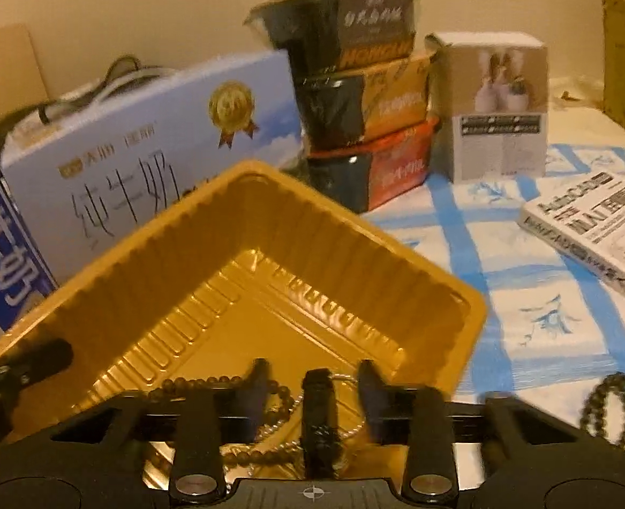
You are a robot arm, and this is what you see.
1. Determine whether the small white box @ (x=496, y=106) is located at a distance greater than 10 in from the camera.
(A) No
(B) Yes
B
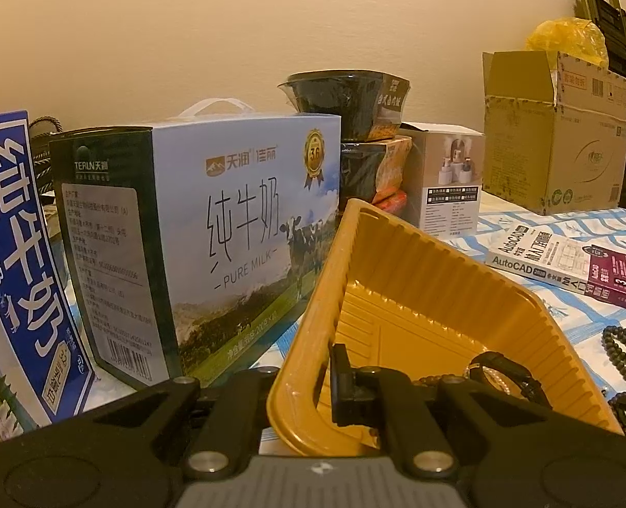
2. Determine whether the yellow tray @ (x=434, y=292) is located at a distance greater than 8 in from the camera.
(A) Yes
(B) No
A
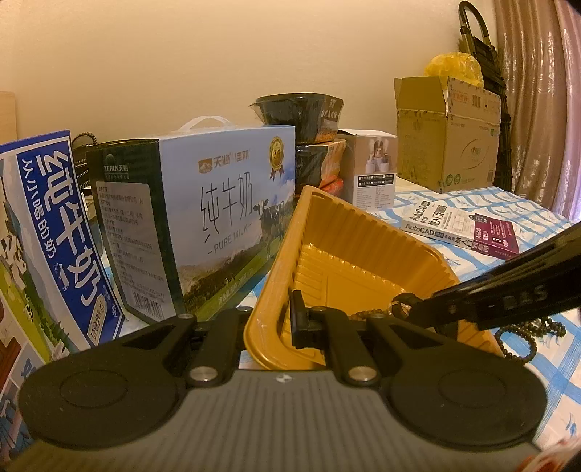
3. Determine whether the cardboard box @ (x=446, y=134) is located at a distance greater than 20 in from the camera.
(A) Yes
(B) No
A
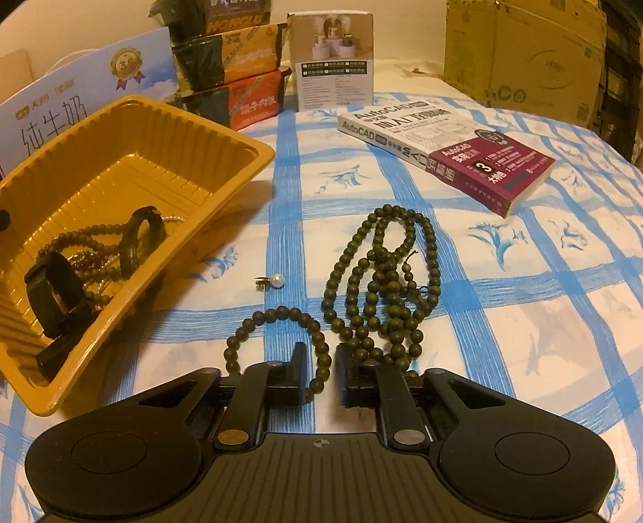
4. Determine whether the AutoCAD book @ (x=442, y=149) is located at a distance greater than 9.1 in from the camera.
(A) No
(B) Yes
B
